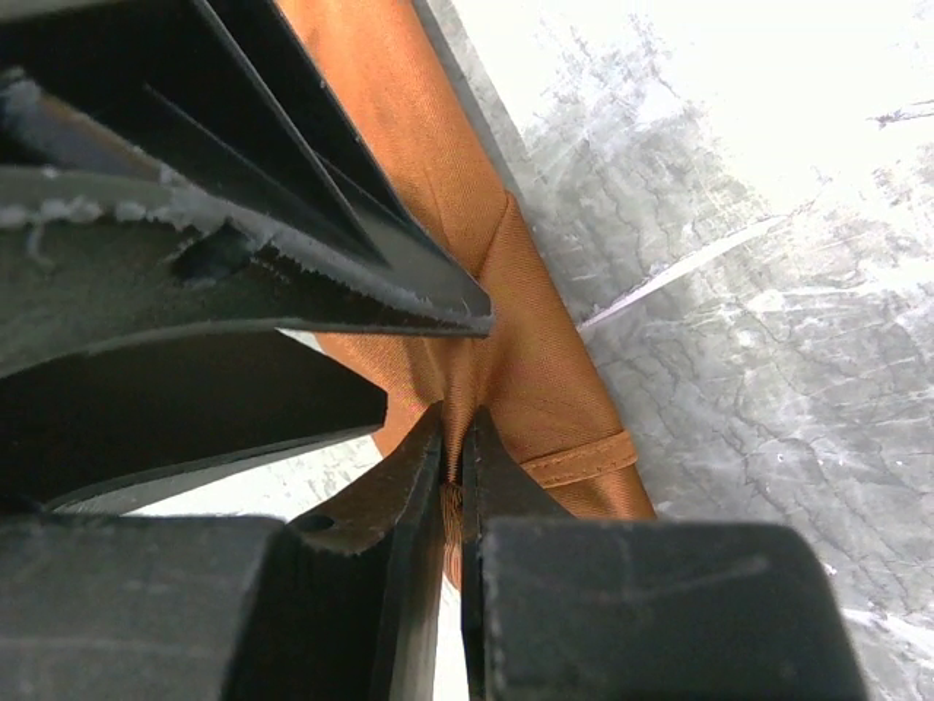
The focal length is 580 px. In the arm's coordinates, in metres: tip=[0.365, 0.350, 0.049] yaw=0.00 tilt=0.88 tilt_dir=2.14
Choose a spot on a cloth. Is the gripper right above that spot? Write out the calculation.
Cloth: pixel (533, 373)
Where the gripper would land: (469, 413)
Error right in the image ≈ 0.010 m
Error up in the image ≈ 0.010 m
Image right, in the arm's axes = (cos(yaw), sin(yaw)) = (cos(0.00), sin(0.00)) = (1.000, 0.000)
Image up, in the arm's axes = (-sin(yaw), cos(yaw)) = (0.000, 1.000)
Move = error right × image right + error up × image up = 0.010 × (1.000, 0.000) + 0.010 × (0.000, 1.000) = (0.010, 0.010) m
Target = tip + move = (0.365, 0.350) + (0.010, 0.010) = (0.375, 0.360) m
Distance to move = √(0.010² + 0.010²) = 0.014 m
Lined up (within 0.02 m)? 0.014 < 0.02, so yes
